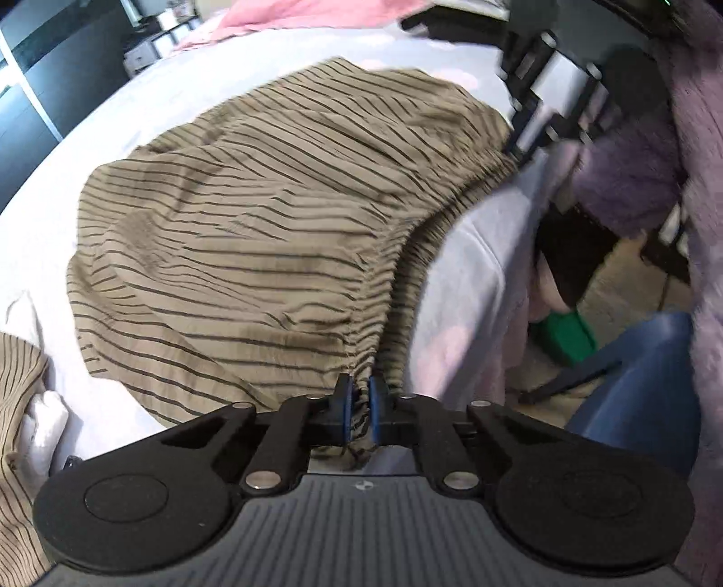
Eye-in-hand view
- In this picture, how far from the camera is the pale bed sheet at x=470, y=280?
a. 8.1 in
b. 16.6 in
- a
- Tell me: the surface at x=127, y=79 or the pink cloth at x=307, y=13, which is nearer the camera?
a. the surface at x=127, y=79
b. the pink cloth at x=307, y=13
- b
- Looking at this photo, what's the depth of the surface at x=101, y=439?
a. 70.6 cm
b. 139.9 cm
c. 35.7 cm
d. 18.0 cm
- d
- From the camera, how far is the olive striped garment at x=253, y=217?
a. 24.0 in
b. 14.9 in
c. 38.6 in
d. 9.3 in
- d
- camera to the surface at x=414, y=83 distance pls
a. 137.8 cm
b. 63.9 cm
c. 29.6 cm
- c
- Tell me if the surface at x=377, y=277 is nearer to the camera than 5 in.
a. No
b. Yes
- a
